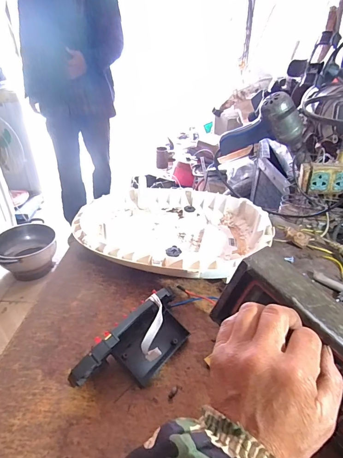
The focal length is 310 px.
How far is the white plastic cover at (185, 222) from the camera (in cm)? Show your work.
Edges: (86, 204), (271, 245)
True span ≈ 37.2 cm
Span in pixels = √((271 − 86)² + (245 − 204)²) = 189 px
Distance from the camera = focal length × true span / span in pixels = 310 × 37.2 / 189 = 61.0 cm
